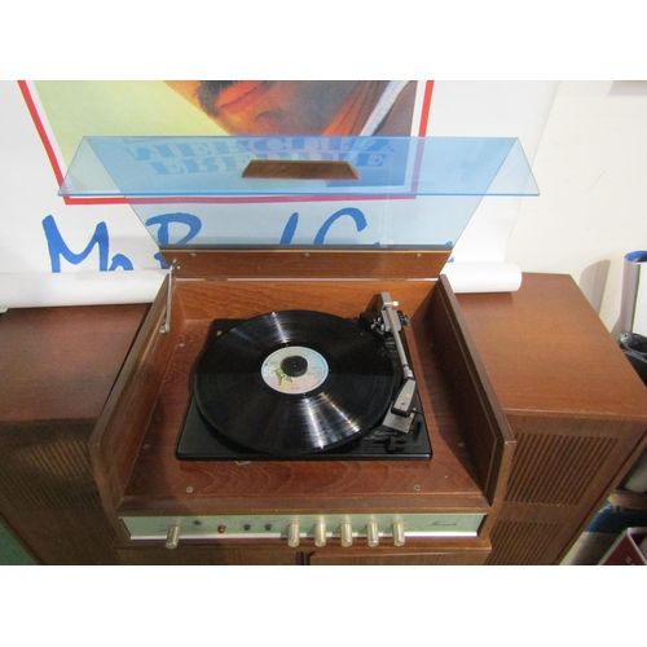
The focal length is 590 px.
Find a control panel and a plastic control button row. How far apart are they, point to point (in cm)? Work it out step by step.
Control panel: pixel (306, 527), depth ≈ 80.7 cm
Plastic control button row: pixel (346, 535), depth ≈ 78.5 cm
Difference across the image ≈ 5.4 cm
Depth difference = 80.7 - 78.5 = 2.2 cm
Total distance = √(difference across the image² + depth difference²) = √(5.4² + 2.2²) = 5.8 cm
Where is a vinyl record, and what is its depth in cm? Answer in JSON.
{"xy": [293, 383], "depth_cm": 88.6}
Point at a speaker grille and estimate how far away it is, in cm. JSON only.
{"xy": [555, 467], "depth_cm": 97.4}
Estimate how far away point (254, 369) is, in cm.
90.7
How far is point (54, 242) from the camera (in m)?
1.132
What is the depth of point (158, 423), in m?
0.872
